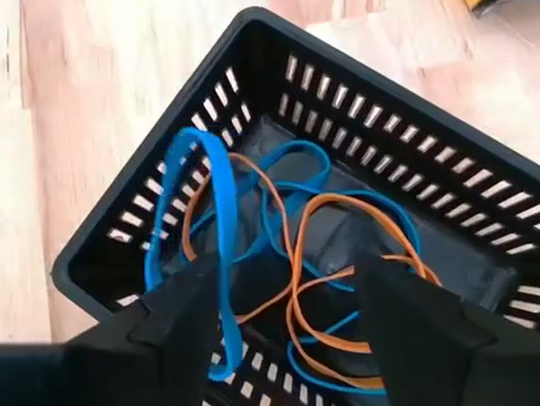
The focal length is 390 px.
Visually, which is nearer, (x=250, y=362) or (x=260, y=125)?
(x=250, y=362)

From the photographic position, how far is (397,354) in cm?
8.3

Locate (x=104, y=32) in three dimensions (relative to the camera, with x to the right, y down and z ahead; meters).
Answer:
(-0.083, -0.086, 0.194)

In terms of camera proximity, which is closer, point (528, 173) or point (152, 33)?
point (528, 173)

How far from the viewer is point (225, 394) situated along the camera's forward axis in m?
0.12

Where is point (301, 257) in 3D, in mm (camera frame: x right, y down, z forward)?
(13, 22, 163)

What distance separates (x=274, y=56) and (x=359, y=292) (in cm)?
8.8

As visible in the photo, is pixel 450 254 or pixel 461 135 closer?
pixel 461 135

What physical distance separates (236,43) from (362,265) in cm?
8.5

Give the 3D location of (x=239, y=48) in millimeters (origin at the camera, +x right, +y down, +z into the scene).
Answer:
(-11, -54, 137)

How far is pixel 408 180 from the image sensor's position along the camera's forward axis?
0.16 meters

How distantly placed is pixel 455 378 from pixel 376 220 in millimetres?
111

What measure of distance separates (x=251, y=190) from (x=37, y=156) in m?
0.10

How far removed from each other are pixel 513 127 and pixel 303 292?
12.2cm

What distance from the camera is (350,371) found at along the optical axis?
0.16 metres

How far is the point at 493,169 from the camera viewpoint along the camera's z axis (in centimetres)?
12.8

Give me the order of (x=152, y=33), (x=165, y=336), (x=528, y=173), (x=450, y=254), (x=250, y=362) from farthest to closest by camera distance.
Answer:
(x=152, y=33), (x=450, y=254), (x=250, y=362), (x=528, y=173), (x=165, y=336)

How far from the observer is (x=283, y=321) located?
0.17m

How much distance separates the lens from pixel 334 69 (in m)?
0.13

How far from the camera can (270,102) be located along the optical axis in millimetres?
169

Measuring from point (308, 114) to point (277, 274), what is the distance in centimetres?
6.8

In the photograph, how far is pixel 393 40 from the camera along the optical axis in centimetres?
19.1

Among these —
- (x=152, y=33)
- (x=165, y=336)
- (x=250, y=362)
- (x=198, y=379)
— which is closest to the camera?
(x=165, y=336)
